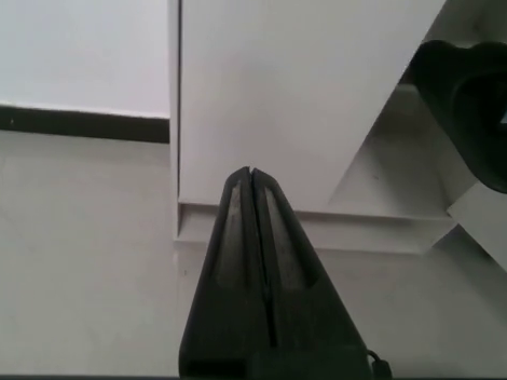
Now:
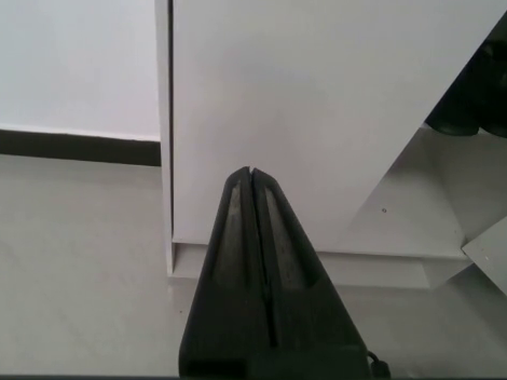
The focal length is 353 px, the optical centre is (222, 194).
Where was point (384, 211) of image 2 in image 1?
[374, 176]
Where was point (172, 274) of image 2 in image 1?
[177, 238]
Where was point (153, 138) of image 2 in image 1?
[163, 115]
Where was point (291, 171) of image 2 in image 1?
[287, 128]
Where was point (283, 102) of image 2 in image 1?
[279, 60]
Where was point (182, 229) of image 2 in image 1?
[188, 191]
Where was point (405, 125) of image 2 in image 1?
[386, 81]
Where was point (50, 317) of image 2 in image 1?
[66, 276]
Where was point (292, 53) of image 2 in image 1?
[287, 14]
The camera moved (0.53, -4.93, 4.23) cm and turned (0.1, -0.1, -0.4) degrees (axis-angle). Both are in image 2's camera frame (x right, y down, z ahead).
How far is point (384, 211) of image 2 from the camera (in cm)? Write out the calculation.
Same point in image 1: (374, 176)
Lens distortion: small
With the camera's turn undone = (374, 176) rotated by (-0.1, 0.1, 0.4) degrees = (375, 178)
Shift in y = 178 - 211 = -33 px
Pixels from centre = 178 - 194 = -16 px
Depth = (focal length × move down - pixels from centre × move ahead) / shift = (353 × (-4.93) - (-16) × 4.23) / (-33) = (-1740.29 - (-67.68)) / (-33) = -1672.61 / (-33) = 50.7 cm
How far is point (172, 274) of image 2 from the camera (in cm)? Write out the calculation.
Same point in image 1: (177, 238)
Lens distortion: small
With the camera's turn undone = (177, 238) rotated by (-0.1, 0.1, 0.4) degrees = (177, 238)
Shift in y = 238 - 274 = -36 px
Pixels from centre = 238 - 194 = 44 px
Depth = (focal length × move down - pixels from centre × move ahead) / shift = (353 × (-4.93) - 44 × 4.23) / (-36) = (-1740.29 - 186.12) / (-36) = -1926.41 / (-36) = 53.5 cm
